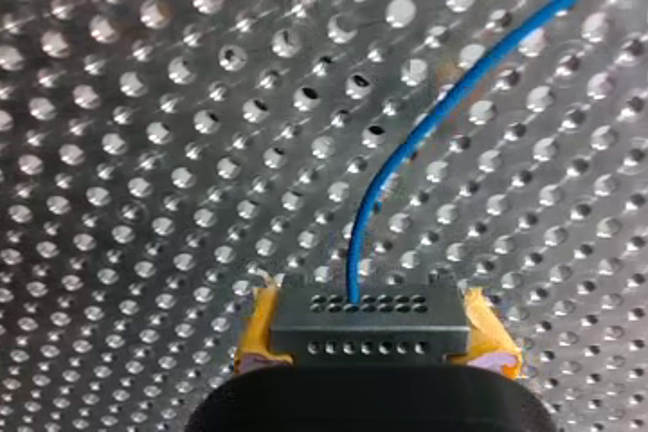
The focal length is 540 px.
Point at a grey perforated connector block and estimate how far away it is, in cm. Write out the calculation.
Location: (402, 328)
Endpoints: (274, 318), (467, 323)
Apparent size = sqrt((467 - 274)^2 + (323 - 318)^2) = 193 px
True size ≈ 3.9 cm
Distance from the camera = focal length * true size / apparent size = 540 * 3.9 / 193 = 10.9 cm
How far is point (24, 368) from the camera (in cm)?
29.8
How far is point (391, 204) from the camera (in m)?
0.219
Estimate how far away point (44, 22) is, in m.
0.188
